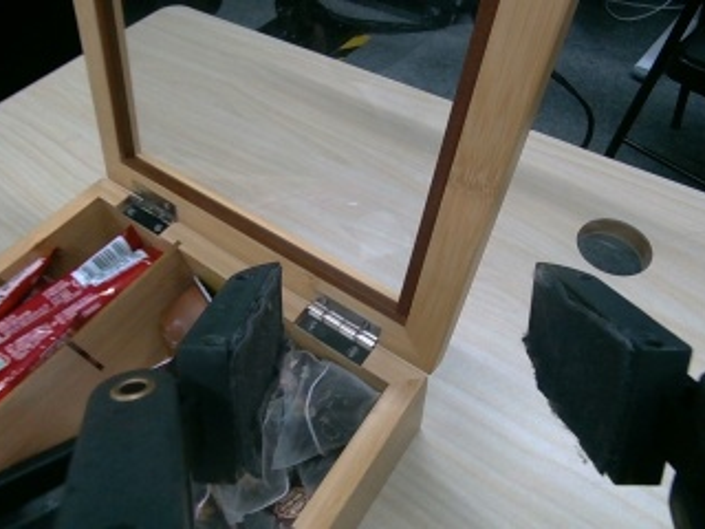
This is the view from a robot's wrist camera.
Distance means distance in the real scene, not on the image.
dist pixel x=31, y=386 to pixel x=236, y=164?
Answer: 5.7 inches
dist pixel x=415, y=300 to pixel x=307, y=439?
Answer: 3.1 inches
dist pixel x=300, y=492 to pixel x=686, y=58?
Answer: 38.2 inches
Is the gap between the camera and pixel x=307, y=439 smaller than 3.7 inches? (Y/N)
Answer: N
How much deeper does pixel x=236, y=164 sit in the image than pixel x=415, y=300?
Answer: 2.6 inches
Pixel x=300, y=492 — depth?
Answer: 8.4 inches
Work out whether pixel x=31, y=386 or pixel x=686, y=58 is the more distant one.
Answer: Pixel x=686, y=58
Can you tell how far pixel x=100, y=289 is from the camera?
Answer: 10.1 inches
